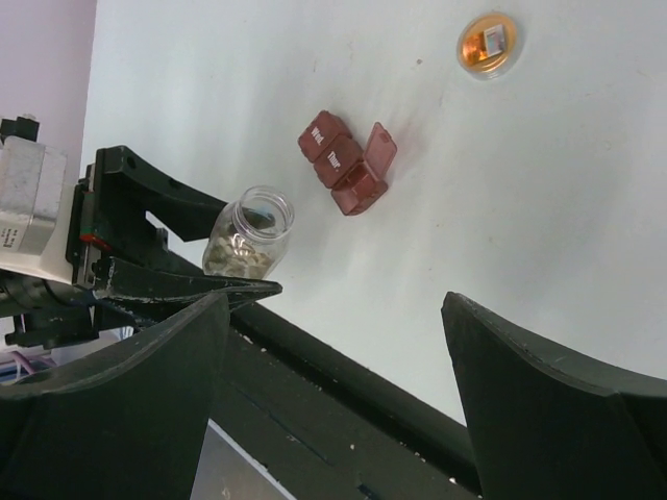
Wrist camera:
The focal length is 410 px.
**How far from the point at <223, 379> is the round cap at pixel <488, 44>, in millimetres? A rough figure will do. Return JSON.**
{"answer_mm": 411}

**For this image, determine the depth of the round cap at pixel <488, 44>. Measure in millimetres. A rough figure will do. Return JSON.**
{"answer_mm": 261}

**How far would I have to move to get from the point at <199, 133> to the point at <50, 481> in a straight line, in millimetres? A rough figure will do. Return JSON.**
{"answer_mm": 461}

